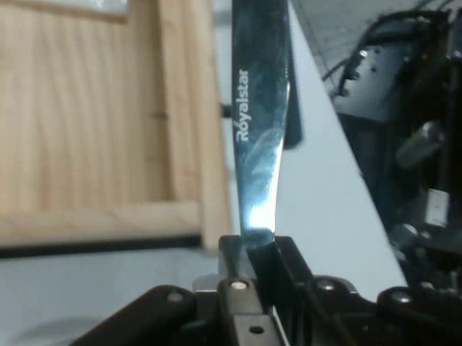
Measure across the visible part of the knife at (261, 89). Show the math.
Real span ≈ 1.7 cm
Edges: (231, 89), (288, 89)
Apparent span = 288 − 231 = 57 px
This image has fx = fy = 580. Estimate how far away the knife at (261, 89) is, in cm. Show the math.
Distance = focal length × real span ÷ apparent span = 580 × 1.7 ÷ 57 = 17.3 cm
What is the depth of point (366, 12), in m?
1.251
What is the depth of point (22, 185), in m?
0.441
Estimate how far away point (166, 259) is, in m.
0.424
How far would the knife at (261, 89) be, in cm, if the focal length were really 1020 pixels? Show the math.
Distance = focal length × real span ÷ apparent span = 1020 × 1.7 ÷ 57 = 30.4 cm
